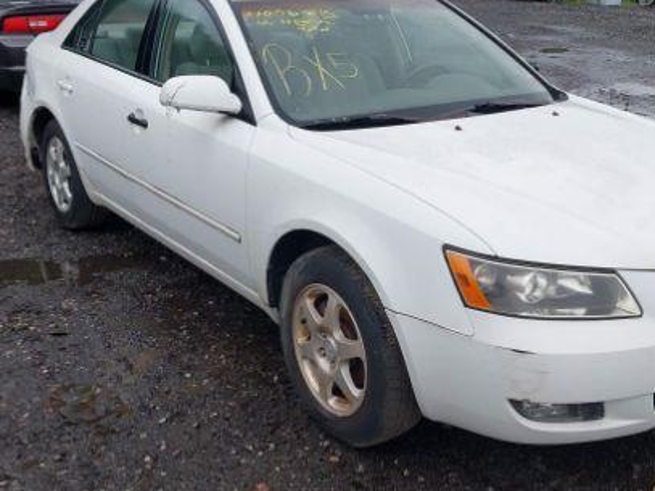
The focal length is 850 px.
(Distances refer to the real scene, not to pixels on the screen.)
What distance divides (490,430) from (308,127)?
1.34m

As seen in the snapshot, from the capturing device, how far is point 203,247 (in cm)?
381

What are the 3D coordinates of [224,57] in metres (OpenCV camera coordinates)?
(-0.44, -0.82, 3.68)

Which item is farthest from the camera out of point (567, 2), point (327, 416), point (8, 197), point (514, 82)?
point (567, 2)

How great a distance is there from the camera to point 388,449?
123 inches

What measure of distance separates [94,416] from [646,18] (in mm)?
19252

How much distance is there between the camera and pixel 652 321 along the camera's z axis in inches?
98.6

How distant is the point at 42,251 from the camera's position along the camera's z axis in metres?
5.16

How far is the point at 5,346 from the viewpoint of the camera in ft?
13.2

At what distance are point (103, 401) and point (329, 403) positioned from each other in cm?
99

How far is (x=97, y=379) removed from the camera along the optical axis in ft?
12.2

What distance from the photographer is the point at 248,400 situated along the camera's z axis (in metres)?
3.51

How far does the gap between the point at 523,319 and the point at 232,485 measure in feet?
3.93

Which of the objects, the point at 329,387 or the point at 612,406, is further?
the point at 329,387

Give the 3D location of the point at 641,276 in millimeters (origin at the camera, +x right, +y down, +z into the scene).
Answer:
(940, 93, 2502)

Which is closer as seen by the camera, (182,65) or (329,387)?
(329,387)

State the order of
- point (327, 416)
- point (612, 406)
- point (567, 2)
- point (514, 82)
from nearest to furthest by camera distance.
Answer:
point (612, 406), point (327, 416), point (514, 82), point (567, 2)

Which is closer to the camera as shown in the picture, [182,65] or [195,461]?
[195,461]

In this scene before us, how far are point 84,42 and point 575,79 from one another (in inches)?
312

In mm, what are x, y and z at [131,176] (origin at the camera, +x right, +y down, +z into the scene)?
(-973, -347, 4295)

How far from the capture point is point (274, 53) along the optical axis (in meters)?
3.61

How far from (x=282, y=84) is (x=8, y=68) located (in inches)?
218

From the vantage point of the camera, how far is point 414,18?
4.14m
